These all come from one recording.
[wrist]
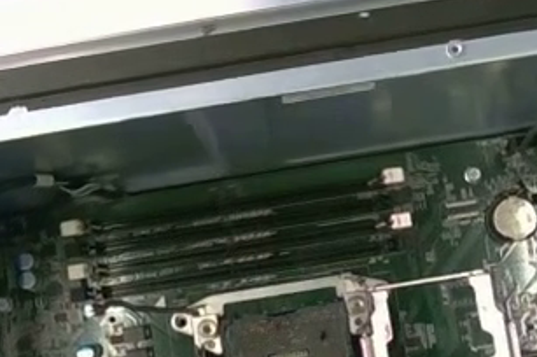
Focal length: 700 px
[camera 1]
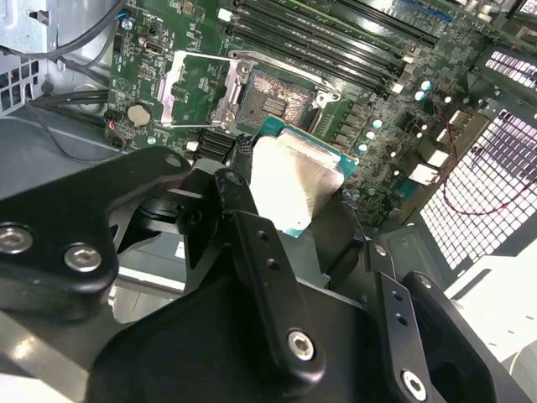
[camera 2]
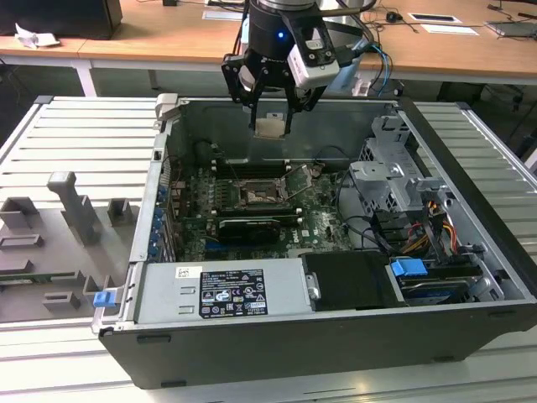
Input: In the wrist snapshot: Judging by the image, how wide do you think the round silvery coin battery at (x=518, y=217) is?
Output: The estimated width of the round silvery coin battery at (x=518, y=217) is 2.1 cm.
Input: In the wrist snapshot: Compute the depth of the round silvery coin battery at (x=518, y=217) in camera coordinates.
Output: The z-distance from the camera to the round silvery coin battery at (x=518, y=217) is 32.0 cm.
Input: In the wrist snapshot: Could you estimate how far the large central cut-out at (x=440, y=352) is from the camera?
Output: Measured from the camera, the large central cut-out at (x=440, y=352) is 32.1 cm away.
